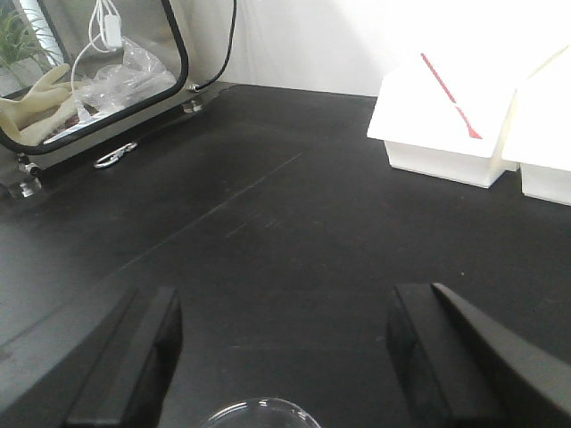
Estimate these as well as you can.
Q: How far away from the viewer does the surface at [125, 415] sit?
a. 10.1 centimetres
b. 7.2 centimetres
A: b. 7.2 centimetres
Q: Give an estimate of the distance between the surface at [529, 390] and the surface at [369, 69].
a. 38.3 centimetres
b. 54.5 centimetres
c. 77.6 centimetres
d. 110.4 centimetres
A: c. 77.6 centimetres
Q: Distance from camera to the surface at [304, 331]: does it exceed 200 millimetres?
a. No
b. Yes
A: b. Yes
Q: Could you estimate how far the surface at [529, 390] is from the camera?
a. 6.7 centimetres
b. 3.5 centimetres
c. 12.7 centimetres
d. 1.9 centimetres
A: a. 6.7 centimetres
